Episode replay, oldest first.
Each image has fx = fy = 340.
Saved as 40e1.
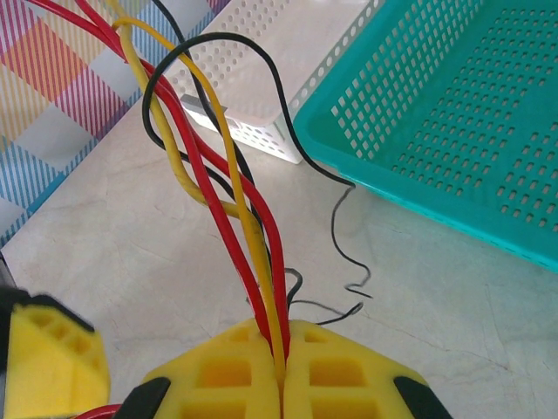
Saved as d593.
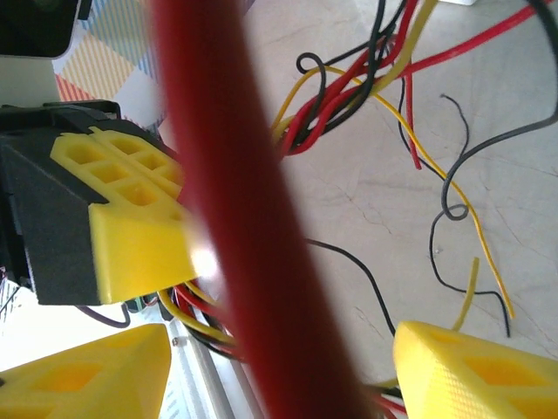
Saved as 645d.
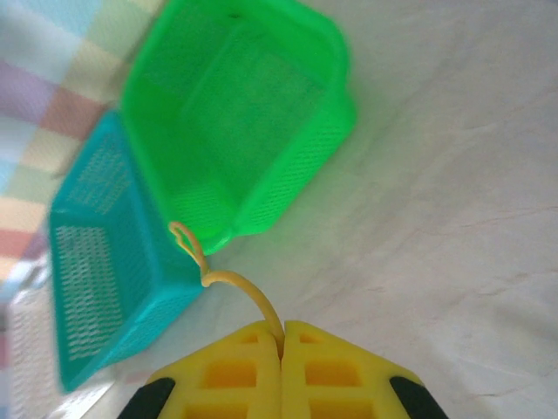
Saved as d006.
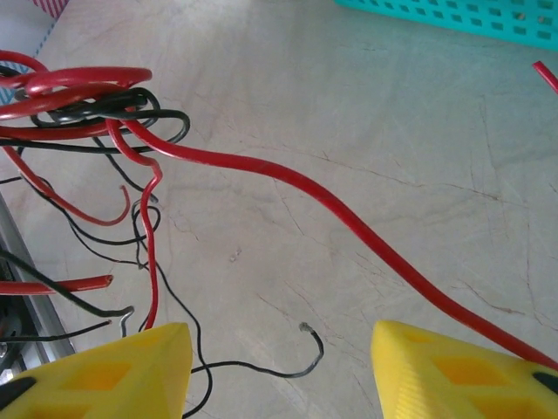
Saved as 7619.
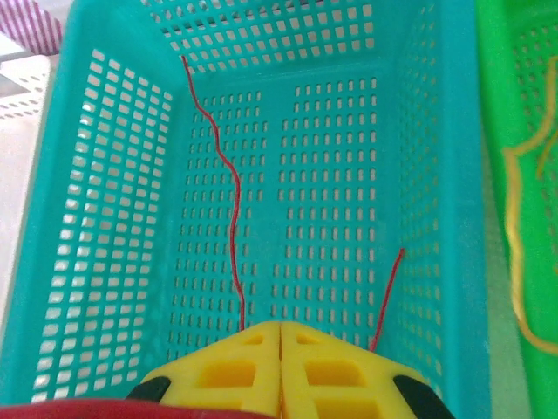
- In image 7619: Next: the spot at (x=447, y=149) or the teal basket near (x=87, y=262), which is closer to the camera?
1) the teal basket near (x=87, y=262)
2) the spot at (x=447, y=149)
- 2)
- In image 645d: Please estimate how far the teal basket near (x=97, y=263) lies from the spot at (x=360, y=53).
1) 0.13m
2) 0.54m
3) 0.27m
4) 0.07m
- 2)
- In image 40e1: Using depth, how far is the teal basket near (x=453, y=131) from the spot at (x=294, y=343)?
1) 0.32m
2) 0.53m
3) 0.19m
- 1)
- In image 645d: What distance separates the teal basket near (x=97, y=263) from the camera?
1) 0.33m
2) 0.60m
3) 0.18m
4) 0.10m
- 2)
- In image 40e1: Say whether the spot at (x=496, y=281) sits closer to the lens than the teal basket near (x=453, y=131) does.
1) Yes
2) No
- 1)
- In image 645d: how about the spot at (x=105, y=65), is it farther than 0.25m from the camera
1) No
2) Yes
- 2)
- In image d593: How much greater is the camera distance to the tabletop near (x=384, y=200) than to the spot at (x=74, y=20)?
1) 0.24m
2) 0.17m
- 2)
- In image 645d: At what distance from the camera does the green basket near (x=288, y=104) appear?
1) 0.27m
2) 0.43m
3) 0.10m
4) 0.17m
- 2)
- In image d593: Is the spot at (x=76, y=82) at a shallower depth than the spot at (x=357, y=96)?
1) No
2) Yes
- 1)
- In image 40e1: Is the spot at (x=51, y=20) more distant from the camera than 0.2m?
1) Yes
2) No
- 1)
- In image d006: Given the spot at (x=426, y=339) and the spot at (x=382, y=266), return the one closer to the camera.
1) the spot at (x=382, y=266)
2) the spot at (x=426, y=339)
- 2)
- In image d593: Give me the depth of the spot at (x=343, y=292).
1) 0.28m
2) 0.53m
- 1)
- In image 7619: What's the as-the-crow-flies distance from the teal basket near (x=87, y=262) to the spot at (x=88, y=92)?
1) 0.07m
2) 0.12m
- 2)
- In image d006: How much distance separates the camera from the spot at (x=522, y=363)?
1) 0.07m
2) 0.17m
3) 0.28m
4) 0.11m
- 1)
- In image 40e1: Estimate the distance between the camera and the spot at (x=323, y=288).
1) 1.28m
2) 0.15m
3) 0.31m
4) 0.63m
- 3)
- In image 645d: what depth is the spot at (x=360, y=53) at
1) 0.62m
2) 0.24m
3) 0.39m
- 3)
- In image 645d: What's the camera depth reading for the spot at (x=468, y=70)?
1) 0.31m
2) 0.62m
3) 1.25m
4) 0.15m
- 1)
